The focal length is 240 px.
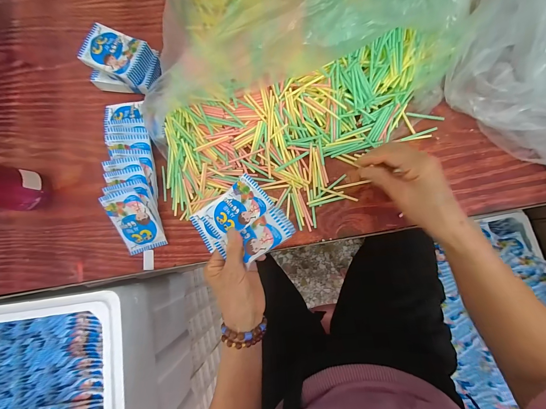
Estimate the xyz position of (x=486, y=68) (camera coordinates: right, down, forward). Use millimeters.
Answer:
(279, -178, 310)

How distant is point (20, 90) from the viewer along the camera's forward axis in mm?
456

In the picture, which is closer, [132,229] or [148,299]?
[132,229]

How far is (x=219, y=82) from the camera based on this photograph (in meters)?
0.36

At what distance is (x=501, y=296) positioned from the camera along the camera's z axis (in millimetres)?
263

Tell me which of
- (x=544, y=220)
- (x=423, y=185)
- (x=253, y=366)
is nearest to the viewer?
(x=423, y=185)

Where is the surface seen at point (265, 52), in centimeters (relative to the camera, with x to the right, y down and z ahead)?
(-1.1, -22.3, 34.5)

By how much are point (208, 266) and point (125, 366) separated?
22.5 centimetres

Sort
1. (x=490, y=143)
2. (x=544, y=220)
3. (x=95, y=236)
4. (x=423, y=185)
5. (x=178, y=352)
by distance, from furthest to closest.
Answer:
(x=544, y=220) → (x=178, y=352) → (x=95, y=236) → (x=490, y=143) → (x=423, y=185)

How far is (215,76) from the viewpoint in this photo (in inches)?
14.15

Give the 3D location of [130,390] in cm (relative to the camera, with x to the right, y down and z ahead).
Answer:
(-21.7, 28.4, 36.2)

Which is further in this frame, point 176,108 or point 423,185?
point 176,108

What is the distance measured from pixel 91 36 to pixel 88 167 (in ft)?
0.71

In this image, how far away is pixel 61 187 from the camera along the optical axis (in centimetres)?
41.7

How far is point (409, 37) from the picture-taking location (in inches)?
13.79

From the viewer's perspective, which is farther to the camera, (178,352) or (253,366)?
(178,352)

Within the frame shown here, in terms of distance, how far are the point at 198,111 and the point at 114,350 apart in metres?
0.39

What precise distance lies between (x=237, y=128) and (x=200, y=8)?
0.17 metres

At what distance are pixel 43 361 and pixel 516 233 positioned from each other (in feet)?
4.00

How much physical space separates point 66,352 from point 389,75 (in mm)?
799

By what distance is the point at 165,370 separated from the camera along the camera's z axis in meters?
0.46

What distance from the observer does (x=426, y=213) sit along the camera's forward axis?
266mm

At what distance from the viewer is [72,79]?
447 mm
